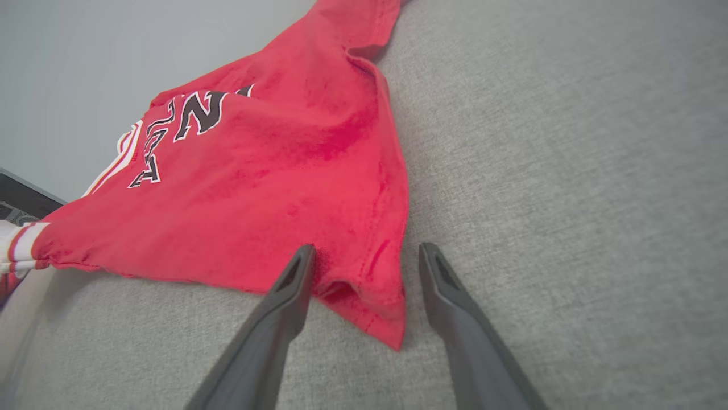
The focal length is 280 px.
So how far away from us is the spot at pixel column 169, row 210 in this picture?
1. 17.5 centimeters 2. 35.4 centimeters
1. 17.5 centimeters

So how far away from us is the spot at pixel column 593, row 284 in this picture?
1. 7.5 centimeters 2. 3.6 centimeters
1. 7.5 centimeters

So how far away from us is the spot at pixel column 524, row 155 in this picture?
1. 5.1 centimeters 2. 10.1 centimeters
2. 10.1 centimeters

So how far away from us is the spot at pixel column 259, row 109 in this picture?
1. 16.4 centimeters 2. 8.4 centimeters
1. 16.4 centimeters

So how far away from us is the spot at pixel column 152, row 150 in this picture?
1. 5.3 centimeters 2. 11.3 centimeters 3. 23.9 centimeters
3. 23.9 centimeters

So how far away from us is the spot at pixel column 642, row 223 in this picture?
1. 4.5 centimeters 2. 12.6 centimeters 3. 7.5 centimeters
3. 7.5 centimeters

